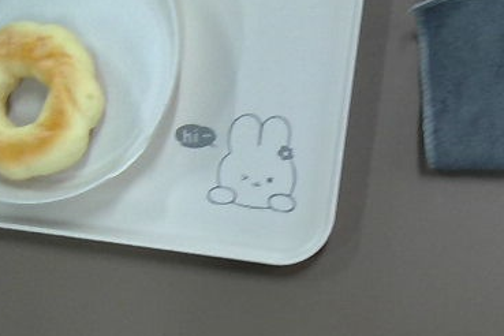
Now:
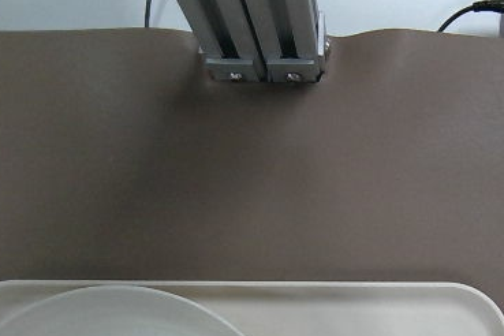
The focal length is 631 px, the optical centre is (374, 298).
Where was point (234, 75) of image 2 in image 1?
out of view
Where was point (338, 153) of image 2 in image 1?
out of view
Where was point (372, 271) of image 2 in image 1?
out of view
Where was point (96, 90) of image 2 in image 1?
out of view
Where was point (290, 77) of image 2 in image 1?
out of view
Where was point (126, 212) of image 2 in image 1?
out of view
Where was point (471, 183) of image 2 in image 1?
out of view
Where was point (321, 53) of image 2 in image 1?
out of view
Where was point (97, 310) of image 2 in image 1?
out of view
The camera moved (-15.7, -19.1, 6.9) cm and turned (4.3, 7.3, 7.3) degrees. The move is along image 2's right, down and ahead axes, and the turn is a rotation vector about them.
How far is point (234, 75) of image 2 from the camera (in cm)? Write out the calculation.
Match in image 1: out of view, so can't triangulate
Depth by eye: about 36.1 cm
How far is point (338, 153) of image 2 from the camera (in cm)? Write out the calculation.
Match in image 1: out of view, so can't triangulate
Depth by eye: about 37.0 cm
